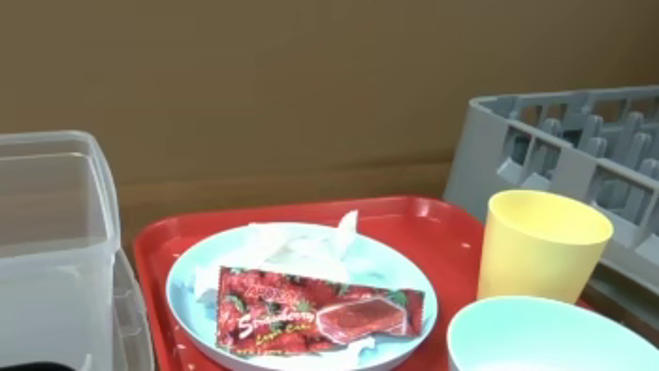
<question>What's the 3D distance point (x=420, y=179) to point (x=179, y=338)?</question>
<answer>36.9 centimeters</answer>
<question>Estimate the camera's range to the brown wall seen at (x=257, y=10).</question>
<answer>58.6 centimeters</answer>
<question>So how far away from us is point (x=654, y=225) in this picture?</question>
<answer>44.5 centimeters</answer>
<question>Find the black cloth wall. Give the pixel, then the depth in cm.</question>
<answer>No black cloth wall in view, so I can't say.</answer>
